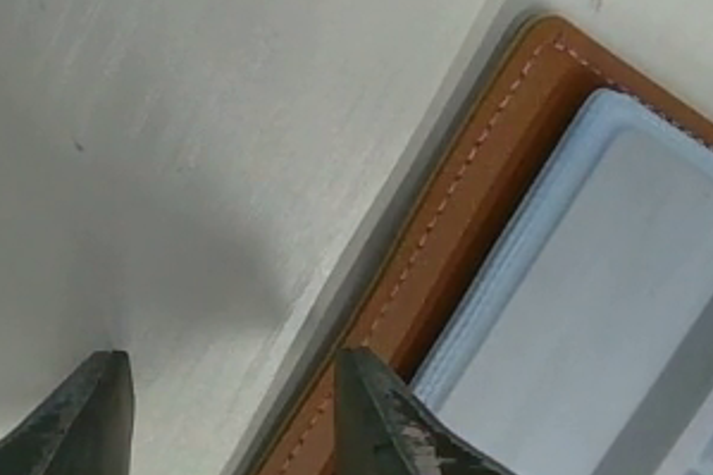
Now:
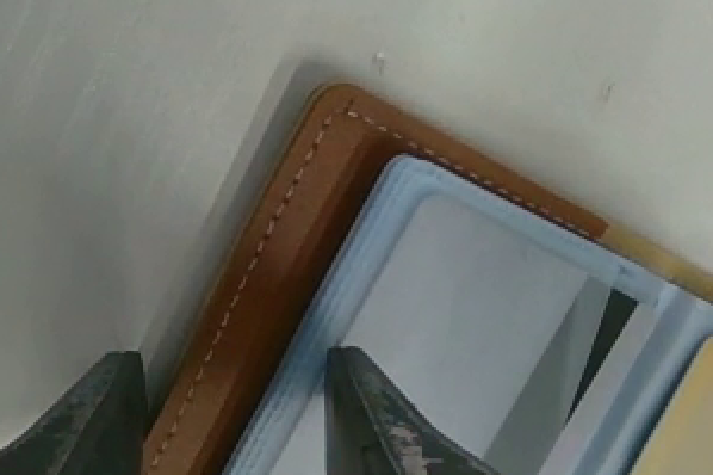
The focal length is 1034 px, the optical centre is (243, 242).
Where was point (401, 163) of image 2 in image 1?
[602, 96]
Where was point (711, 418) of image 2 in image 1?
out of view
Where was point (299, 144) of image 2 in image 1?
[509, 71]
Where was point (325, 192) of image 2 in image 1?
[529, 119]
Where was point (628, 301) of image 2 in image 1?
out of view
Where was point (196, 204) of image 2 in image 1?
[406, 123]
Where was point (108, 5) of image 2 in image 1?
out of view
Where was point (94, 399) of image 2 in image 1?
on the gripper
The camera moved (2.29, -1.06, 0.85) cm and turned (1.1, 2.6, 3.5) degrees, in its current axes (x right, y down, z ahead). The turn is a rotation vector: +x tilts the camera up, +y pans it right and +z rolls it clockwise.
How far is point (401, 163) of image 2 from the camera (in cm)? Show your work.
In image 1: (602, 96)
Lens distortion: small
With the camera's turn undone = (602, 96) rotated by (-1.1, -2.6, -3.5) degrees = (541, 98)
Shift in x = 541 − 401 = 140 px
Pixels from centre = 541 − 243 = 298 px
Depth = (focal length × move right − pixels from centre × move ahead) / shift = (1034 × 2.29 − 298 × 0.85) / 140 = (2367.86 − 253.3) / 140 = 2114.56 / 140 = 15.1 cm
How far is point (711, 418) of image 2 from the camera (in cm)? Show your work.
In image 1: out of view, so can't triangulate
Depth by eye ≈ 18.6 cm
